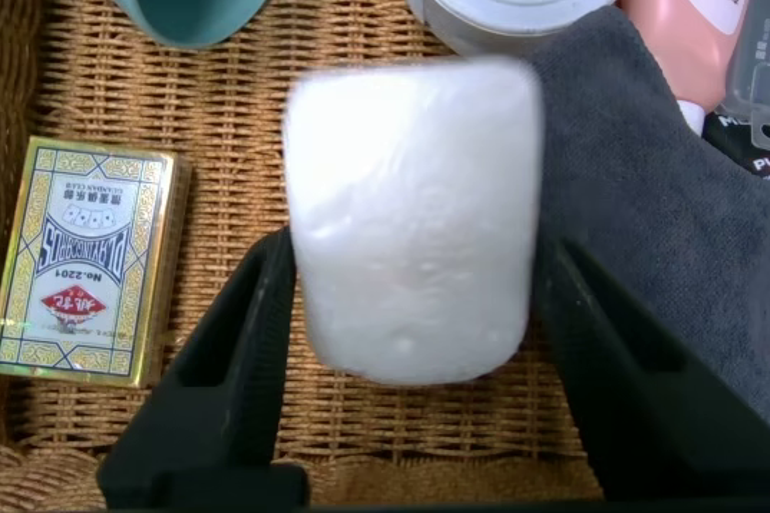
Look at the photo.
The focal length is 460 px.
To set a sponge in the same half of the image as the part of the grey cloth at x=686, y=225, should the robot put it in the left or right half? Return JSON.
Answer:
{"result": "right"}
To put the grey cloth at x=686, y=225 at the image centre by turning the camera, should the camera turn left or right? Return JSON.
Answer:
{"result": "right"}
